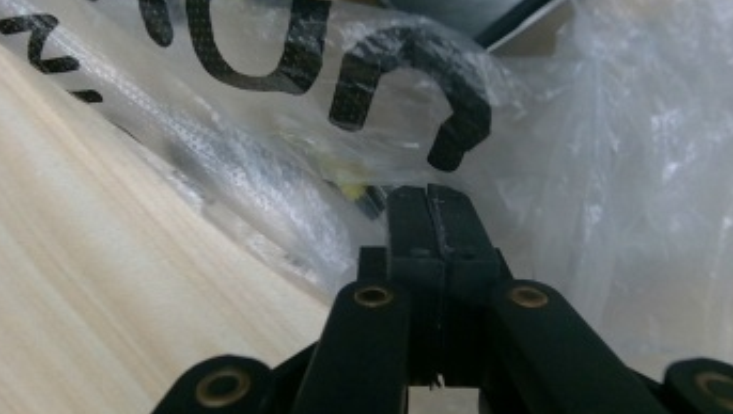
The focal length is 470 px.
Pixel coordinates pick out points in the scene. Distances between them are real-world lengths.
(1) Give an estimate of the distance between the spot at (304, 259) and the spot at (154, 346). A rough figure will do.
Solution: 6 cm
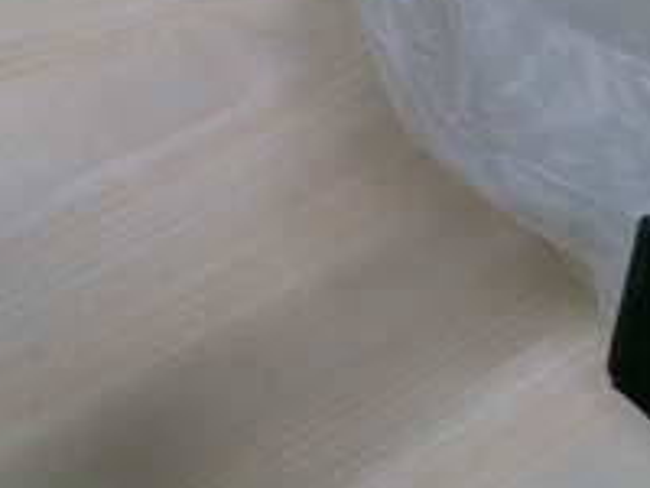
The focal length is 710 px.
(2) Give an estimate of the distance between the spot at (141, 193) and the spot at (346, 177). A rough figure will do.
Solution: 5 cm
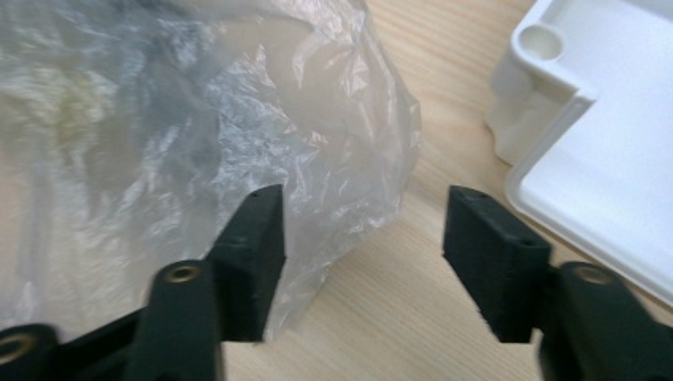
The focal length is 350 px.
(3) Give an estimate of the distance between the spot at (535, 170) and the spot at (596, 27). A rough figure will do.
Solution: 11 cm
